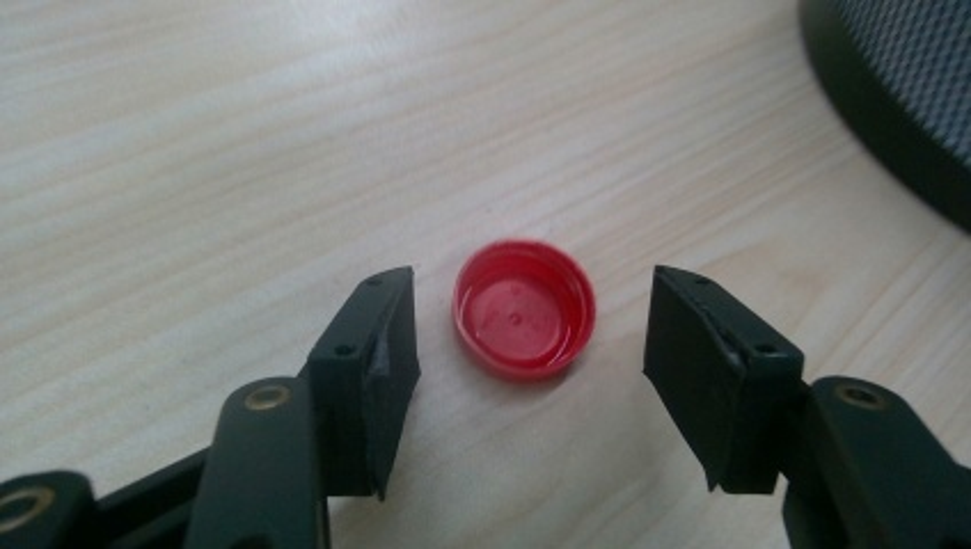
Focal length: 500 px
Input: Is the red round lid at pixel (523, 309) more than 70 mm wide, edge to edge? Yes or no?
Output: no
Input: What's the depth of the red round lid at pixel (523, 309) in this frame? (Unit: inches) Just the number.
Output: 4.8
